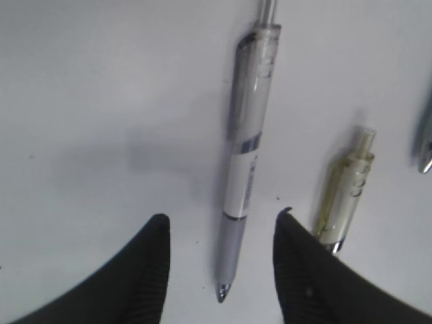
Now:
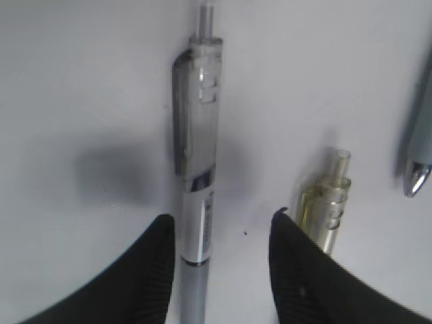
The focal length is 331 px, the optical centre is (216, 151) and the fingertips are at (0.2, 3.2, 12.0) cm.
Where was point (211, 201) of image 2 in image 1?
[255, 164]
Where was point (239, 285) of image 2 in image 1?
[269, 245]
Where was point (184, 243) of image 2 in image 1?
[228, 200]
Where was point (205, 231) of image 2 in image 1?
[247, 190]
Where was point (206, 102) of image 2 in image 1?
[262, 77]
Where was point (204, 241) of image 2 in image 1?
[245, 199]
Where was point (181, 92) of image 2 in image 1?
[242, 68]
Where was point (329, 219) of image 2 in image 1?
[353, 188]
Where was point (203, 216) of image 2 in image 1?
[247, 176]
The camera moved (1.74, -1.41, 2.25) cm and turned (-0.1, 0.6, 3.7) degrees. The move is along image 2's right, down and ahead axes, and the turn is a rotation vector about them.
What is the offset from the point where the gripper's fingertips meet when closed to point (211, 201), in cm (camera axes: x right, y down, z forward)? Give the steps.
Match in image 1: (255, 164)
Lens distortion: small
Without the rotation = (255, 164) rotated by (0.1, -0.6, -3.7) degrees = (252, 161)
Disparity in x = 252 - 211 = 41 px
Pixels from centre = 252 - 216 = 36 px
Depth = (focal length * move right - pixels from centre * move ahead) / disparity = (331 * 1.74 - 36 * 2.25) / 41 = (575.94 - 81) / 41 = 494.94 / 41 = 12.1 cm
Right of the camera = (x - centre x) * depth / focal length = (211 - 216) * 12.1 / 331 = -0.2 cm
Down from the camera = (y - centre y) * depth / focal length = (201 - 151) * 12.1 / 331 = 1.8 cm
From the fingertips = (right, down, depth) - fingertips = (-0.2, 1.8, 12.1) - (0.2, 3.2, 12.0) = (-0.4, -1.4, 0.1) cm
If I closed now, would that point be between the fingertips? maybe
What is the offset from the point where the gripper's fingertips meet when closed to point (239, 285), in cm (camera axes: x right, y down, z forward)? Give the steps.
Match in image 1: (269, 245)
Lens distortion: small
Without the rotation = (269, 245) rotated by (0.1, -0.6, -3.7) degrees = (271, 241)
Disparity in y = 241 - 285 = -44 px
Pixels from centre = 241 - 151 = 90 px
Depth = (focal length * move down - pixels from centre * move ahead) / disparity = (331 * (-1.41) - 90 * 2.25) / (-44) = (-466.71 - 202.5) / (-44) = -669.21 / (-44) = 15.2 cm
Right of the camera = (x - centre x) * depth / focal length = (239 - 216) * 15.2 / 331 = 1.1 cm
Down from the camera = (y - centre y) * depth / focal length = (285 - 151) * 15.2 / 331 = 6.2 cm
From the fingertips = (right, down, depth) - fingertips = (1.1, 6.2, 15.2) - (0.2, 3.2, 12.0) = (0.9, 3.0, 3.2) cm
If I closed now, would that point be between the fingertips? no
